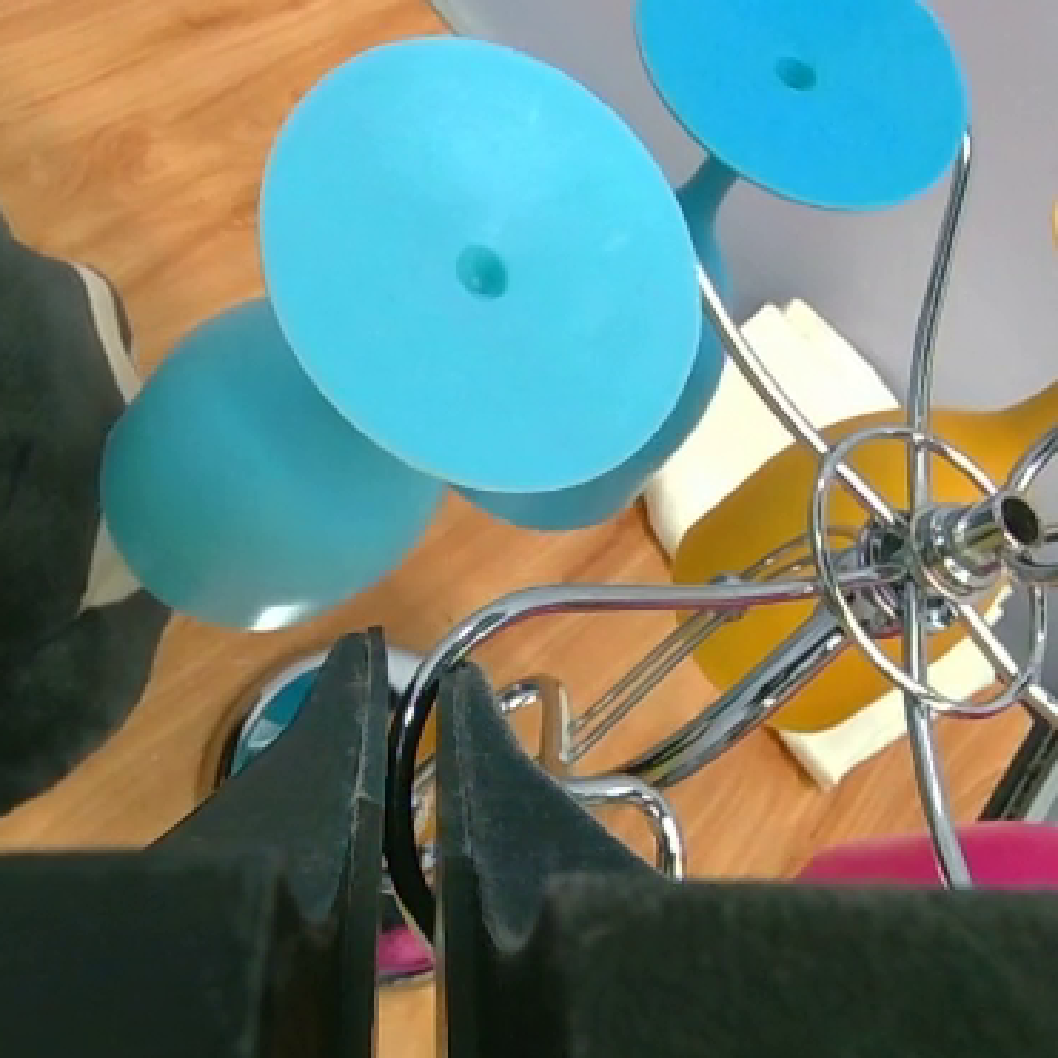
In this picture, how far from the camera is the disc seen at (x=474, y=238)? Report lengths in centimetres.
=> 17.3 cm
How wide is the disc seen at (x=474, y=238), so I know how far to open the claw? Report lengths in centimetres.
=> 7.4 cm
